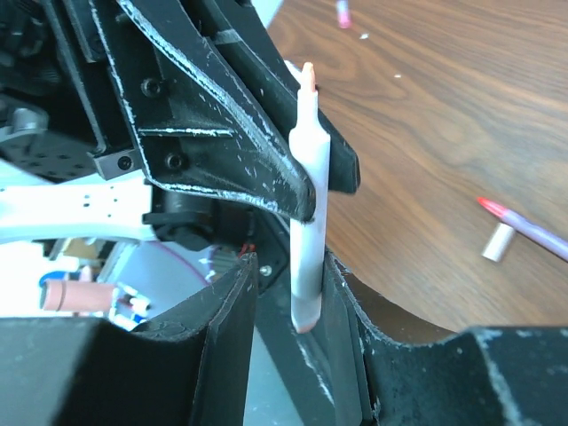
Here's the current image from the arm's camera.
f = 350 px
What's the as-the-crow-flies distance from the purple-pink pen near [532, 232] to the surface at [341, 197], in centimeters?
19.5 cm.
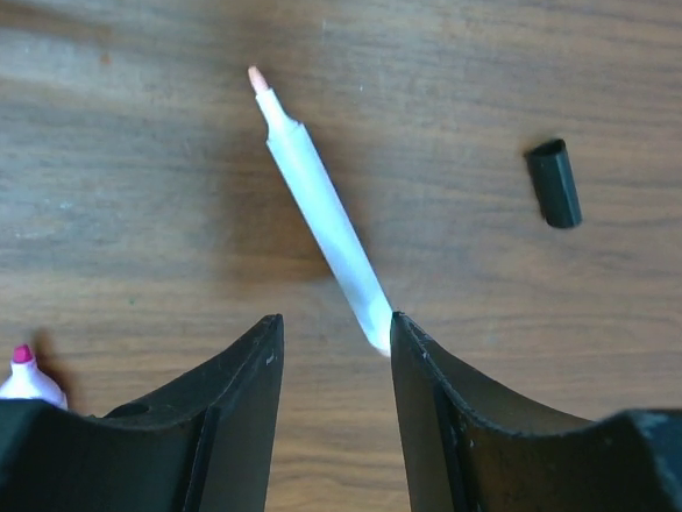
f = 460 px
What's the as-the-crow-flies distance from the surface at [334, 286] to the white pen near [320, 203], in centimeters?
3.6 cm.
